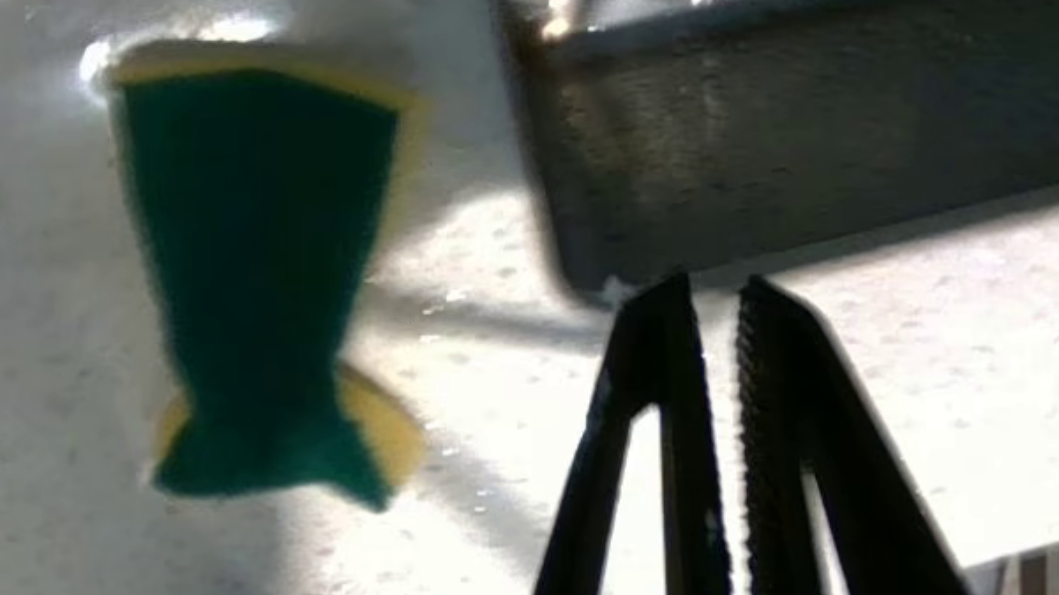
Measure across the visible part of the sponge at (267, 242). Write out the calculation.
Actual size: about 9.7 cm
Opposite edges: (258, 47), (279, 486)
Size in the image = sqrt((279 - 258)^2 + (486 - 47)^2) = 440 px
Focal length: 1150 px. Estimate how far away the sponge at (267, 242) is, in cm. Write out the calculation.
Depth = focal length * actual size / size in the image = 1150 * 9.7 / 440 = 25.4 cm
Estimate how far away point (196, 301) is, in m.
0.24
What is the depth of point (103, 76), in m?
0.23
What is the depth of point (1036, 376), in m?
0.29
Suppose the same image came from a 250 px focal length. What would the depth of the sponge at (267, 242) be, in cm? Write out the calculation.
Depth = focal length * actual size / size in the image = 250 * 9.7 / 440 = 5.5 cm
